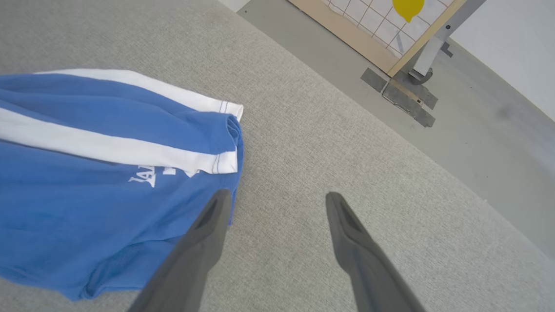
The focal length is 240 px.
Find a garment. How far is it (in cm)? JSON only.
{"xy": [55, 195], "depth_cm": 15.0}
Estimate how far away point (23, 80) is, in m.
0.17
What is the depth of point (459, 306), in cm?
20.7
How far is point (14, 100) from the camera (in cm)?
15.9
